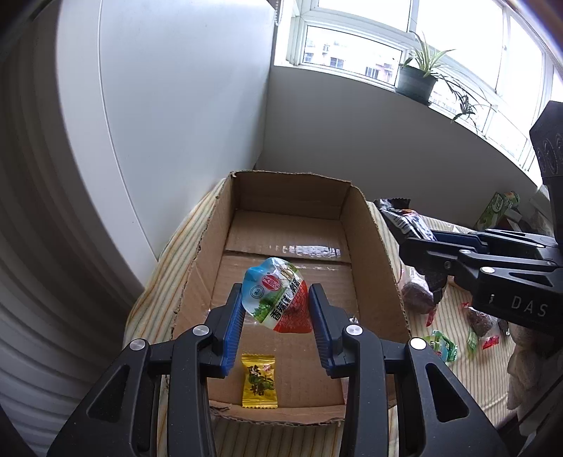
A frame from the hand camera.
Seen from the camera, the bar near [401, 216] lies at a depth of 12.9cm.
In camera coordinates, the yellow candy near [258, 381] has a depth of 13.8cm.
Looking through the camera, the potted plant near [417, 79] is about 45.3cm away.
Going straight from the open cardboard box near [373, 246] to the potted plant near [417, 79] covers 66.8cm.
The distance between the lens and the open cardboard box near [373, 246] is 20.7cm.
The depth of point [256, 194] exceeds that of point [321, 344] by 20.5cm.
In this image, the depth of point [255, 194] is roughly 28.2cm.
